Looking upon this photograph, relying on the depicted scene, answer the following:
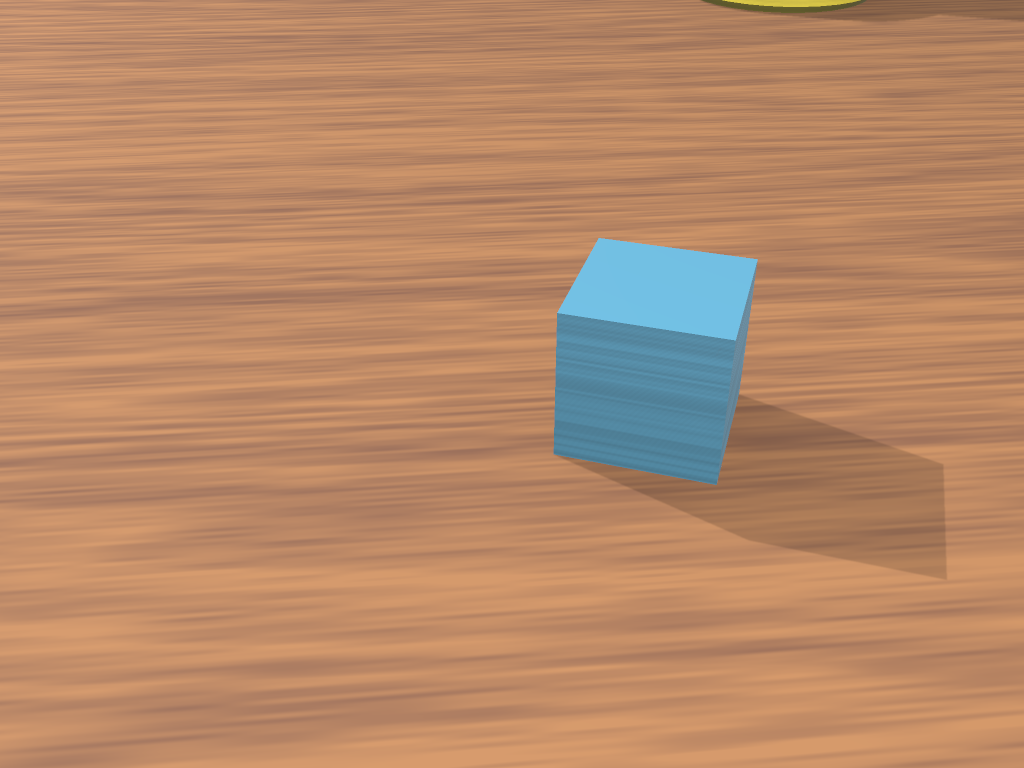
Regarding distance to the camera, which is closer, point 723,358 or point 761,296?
point 723,358

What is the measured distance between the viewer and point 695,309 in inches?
8.77

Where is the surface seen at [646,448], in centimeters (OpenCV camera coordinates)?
(2.9, 1.4, 23.3)

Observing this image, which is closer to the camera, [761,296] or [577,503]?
[577,503]

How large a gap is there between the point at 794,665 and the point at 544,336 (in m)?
0.120

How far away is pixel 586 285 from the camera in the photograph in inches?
9.11

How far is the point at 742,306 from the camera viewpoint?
0.224 m

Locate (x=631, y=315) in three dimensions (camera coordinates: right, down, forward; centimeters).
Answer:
(2.4, -1.4, 22.1)

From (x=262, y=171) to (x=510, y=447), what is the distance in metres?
0.182

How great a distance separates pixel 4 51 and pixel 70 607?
38.1cm

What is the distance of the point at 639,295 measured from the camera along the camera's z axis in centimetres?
22.8

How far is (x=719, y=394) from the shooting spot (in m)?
0.220

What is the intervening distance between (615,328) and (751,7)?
15.27 inches

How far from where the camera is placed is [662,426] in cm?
22.9

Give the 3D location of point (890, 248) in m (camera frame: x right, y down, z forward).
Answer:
(0.115, -0.041, 0.327)

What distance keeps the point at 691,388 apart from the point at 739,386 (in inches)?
1.58

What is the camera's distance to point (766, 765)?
0.174 meters

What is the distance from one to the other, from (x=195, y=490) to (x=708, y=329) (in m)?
0.113

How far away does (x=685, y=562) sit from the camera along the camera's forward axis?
0.698ft

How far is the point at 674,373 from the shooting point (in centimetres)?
22.1
